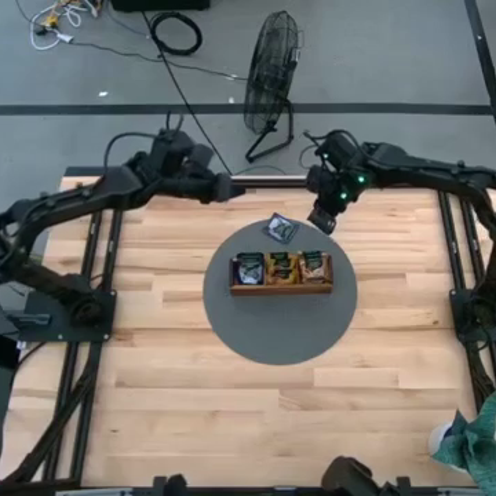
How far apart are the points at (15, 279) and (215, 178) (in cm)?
38.9
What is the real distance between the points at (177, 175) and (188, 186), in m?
0.03
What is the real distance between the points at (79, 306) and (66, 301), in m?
0.03
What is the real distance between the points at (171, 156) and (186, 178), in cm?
7.5
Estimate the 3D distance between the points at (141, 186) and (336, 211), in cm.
41.7
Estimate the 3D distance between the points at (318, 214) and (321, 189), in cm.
5.7
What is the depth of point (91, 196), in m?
0.74
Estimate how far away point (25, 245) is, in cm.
68.7
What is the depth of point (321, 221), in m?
0.91
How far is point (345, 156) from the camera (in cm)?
87.4
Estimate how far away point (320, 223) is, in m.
0.91
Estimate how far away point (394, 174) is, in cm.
80.5
